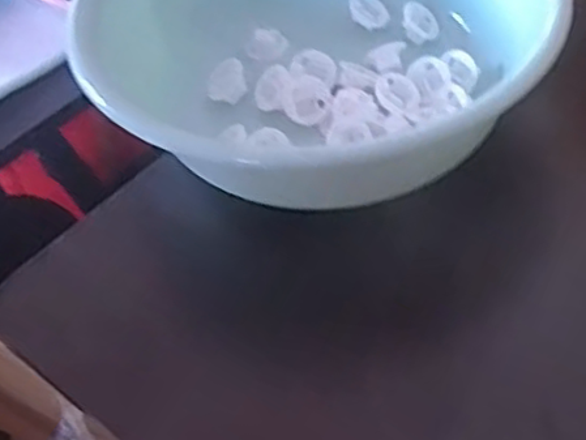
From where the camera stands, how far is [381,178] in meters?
0.481

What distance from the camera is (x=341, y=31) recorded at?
0.628 metres

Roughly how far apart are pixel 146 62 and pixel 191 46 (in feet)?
0.141

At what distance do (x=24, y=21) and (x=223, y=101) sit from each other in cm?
19.8

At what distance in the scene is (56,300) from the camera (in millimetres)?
487

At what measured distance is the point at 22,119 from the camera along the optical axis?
606 mm

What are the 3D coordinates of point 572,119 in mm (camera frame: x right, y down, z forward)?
(190, -69, 529)

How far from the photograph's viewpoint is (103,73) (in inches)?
20.74

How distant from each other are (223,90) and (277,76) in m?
0.042

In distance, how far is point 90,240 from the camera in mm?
508

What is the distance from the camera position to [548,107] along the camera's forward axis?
21.11 inches

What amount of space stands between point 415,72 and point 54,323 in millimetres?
279

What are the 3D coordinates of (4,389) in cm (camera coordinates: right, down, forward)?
(-27.2, 16.1, 82.8)

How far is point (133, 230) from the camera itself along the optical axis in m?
0.513

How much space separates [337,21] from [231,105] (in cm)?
11.5

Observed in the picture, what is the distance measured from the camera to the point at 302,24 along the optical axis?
61.7 cm

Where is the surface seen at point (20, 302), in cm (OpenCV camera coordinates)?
(-15.1, 4.6, 48.6)
